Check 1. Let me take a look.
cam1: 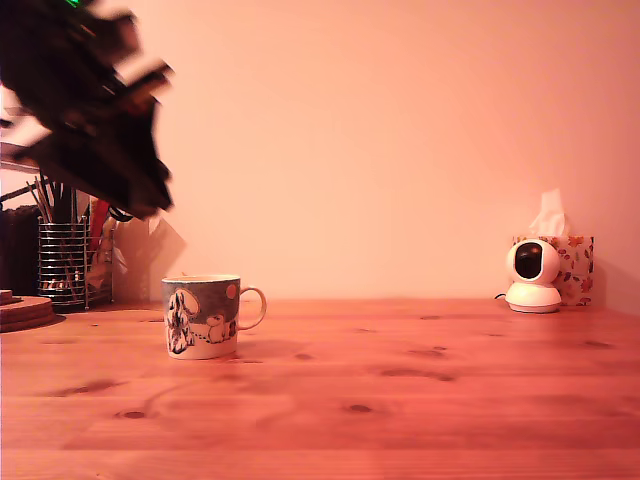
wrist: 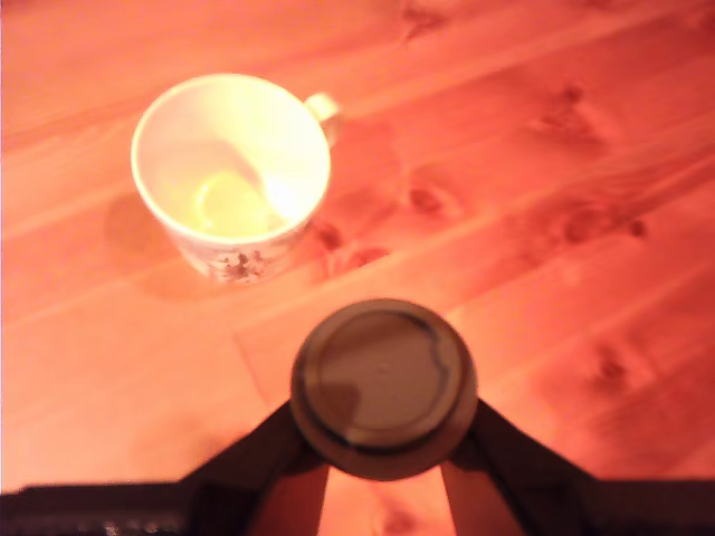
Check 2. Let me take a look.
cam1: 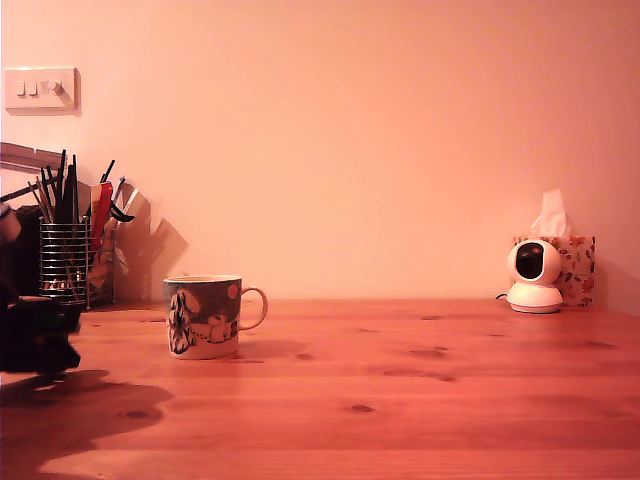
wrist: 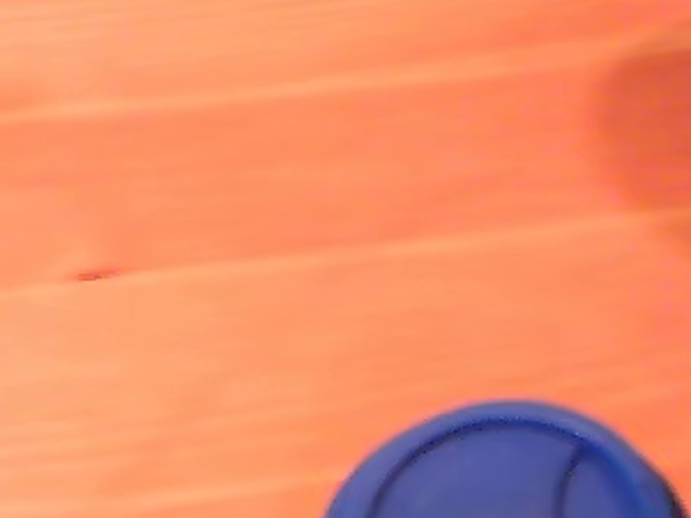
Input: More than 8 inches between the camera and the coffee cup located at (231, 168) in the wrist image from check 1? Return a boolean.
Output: true
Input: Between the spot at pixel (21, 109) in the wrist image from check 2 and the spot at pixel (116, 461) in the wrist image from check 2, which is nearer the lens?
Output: spot at pixel (116, 461) in the wrist image from check 2
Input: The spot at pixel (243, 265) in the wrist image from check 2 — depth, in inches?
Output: 7.1
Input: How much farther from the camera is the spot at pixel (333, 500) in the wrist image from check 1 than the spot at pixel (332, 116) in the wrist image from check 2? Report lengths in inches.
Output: 1.9
